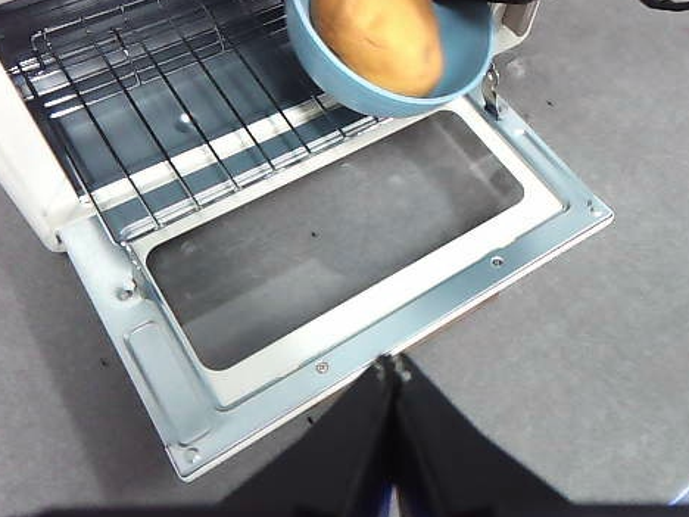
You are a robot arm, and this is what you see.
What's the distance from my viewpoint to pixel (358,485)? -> 8.6 cm
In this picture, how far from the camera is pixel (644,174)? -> 47.9 cm
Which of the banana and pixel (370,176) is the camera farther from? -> The camera can't see the banana from here.
